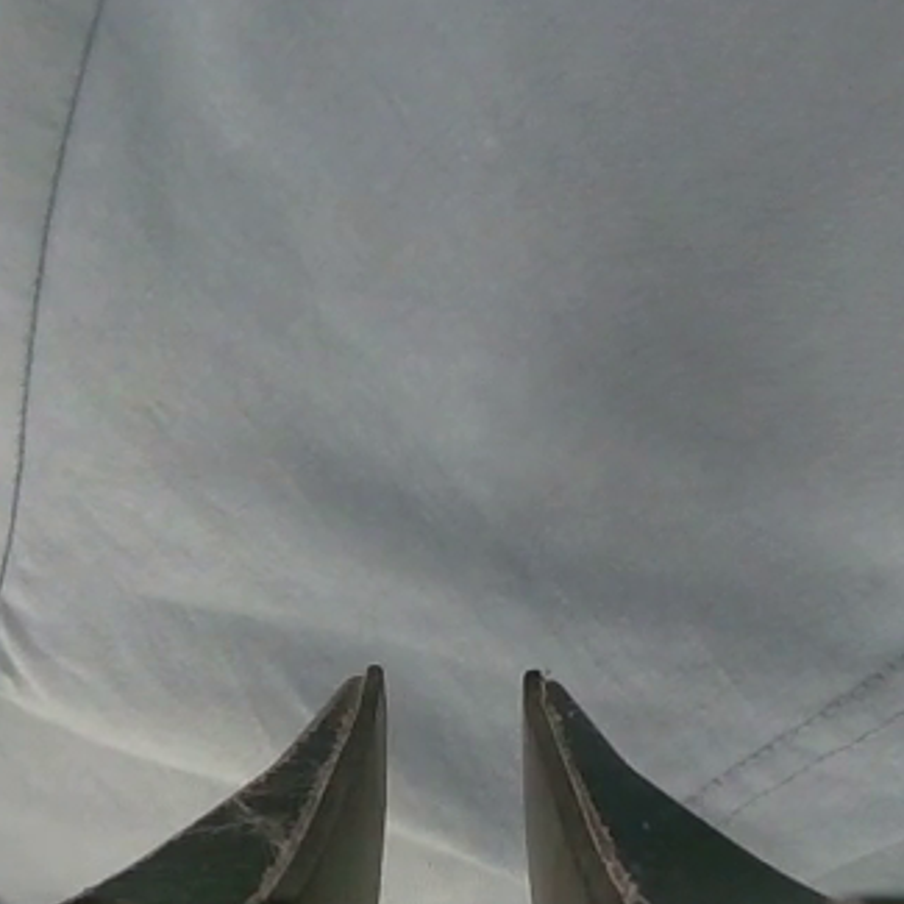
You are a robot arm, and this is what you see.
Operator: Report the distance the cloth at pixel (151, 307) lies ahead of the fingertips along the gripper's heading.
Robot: Estimated 0.078m.
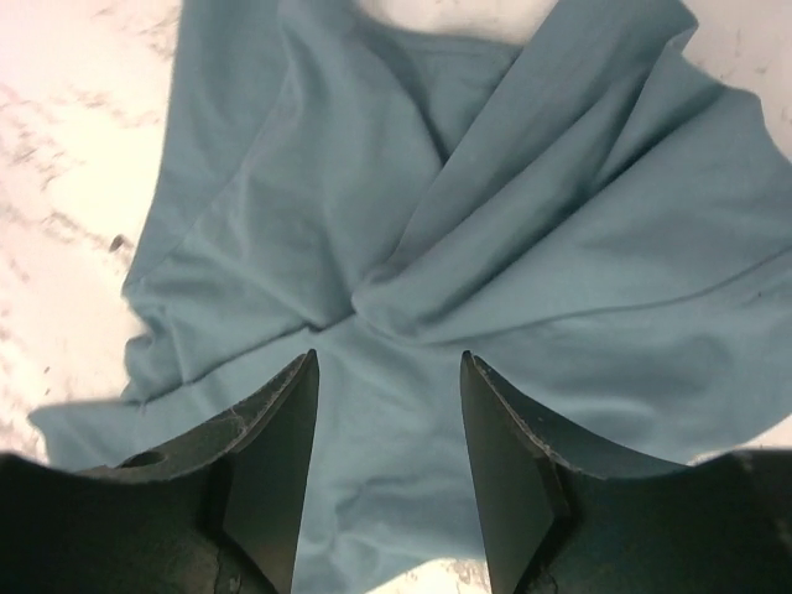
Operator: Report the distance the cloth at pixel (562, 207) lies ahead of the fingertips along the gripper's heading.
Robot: Estimated 0.116m.
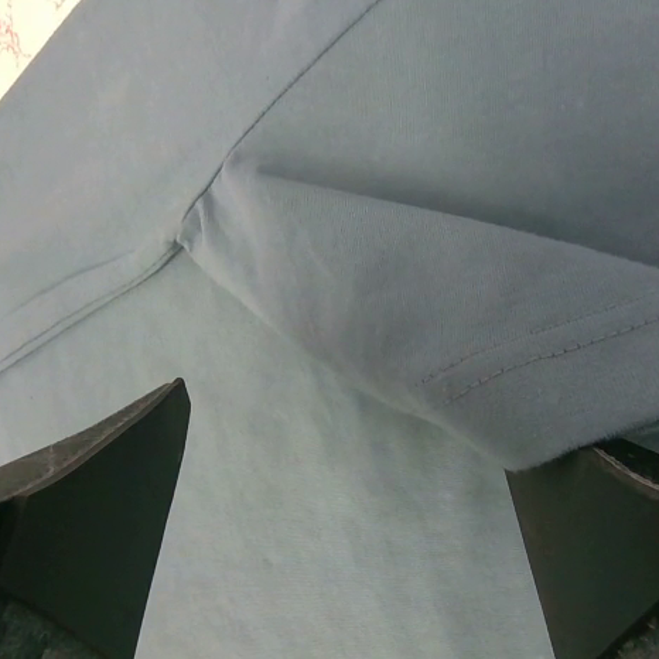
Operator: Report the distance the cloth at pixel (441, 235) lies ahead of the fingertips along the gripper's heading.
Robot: Estimated 0.032m.
